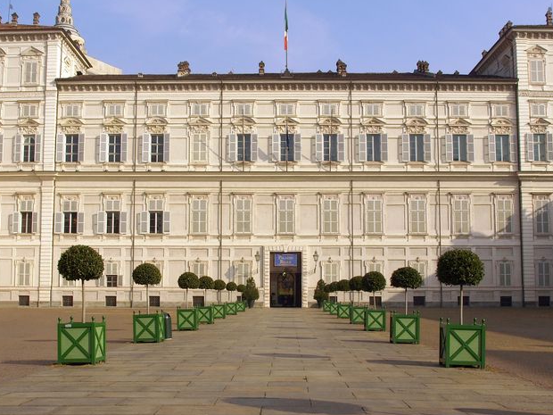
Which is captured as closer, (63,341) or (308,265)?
(63,341)

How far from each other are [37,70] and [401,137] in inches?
1089

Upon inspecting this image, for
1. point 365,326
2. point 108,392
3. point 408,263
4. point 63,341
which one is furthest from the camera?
point 408,263

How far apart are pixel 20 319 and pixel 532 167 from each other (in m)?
37.4

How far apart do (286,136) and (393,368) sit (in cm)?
4130

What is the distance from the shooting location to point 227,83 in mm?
57953

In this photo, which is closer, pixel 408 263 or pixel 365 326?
pixel 365 326

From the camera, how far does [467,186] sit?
189ft

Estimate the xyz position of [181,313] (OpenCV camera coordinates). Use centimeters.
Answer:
(-372, 415, 3057)

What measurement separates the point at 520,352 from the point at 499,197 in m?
37.1

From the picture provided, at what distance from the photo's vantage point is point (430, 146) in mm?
57881

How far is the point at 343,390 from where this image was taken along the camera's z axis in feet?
45.6

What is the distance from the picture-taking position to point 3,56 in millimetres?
57915

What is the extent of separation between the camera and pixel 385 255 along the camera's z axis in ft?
187

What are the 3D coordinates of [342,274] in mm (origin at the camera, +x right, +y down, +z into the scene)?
(4765, 4859, 56910)

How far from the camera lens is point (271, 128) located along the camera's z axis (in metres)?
58.1

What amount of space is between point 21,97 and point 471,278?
42.7m

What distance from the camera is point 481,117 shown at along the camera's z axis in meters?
58.0

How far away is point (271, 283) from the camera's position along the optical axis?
189ft

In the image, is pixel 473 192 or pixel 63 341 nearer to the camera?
pixel 63 341

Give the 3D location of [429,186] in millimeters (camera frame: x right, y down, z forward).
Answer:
(11251, -1518, 57464)

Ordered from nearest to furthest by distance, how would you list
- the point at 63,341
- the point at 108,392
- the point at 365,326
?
1. the point at 108,392
2. the point at 63,341
3. the point at 365,326

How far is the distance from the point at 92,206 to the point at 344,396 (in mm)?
46724
